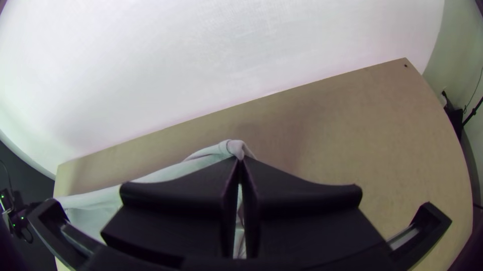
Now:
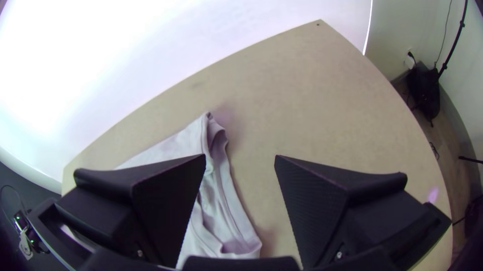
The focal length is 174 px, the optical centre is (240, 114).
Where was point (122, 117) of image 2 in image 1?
[124, 136]
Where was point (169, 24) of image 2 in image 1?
[211, 19]
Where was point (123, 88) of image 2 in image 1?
[127, 103]
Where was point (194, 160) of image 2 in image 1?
on the gripper
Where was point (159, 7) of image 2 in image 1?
out of view
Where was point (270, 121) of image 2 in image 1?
hidden
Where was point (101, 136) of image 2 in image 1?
[97, 153]
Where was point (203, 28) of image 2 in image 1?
[264, 37]
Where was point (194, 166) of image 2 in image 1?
on the gripper
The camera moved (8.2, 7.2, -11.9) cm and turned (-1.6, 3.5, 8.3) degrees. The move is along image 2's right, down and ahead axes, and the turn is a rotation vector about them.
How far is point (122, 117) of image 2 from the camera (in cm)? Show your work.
Same point in image 1: (124, 136)
Lens distortion: too large to triangulate
Estimated depth ~ 42.6 cm
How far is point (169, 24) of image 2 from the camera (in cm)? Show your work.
Same point in image 1: (211, 19)
Lens distortion: too large to triangulate
Estimated depth ~ 29.3 cm
